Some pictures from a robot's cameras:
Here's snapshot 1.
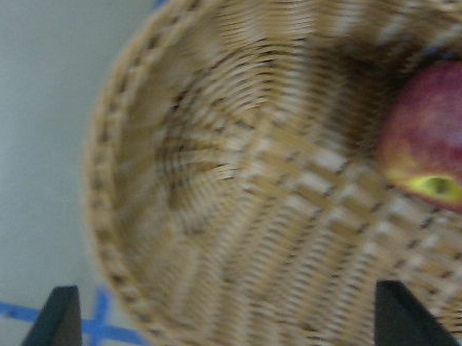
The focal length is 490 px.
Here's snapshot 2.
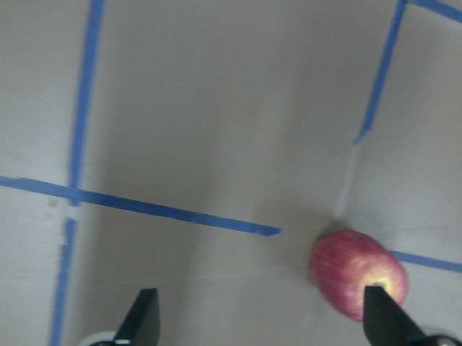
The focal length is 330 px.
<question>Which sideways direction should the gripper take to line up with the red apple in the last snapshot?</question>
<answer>right</answer>
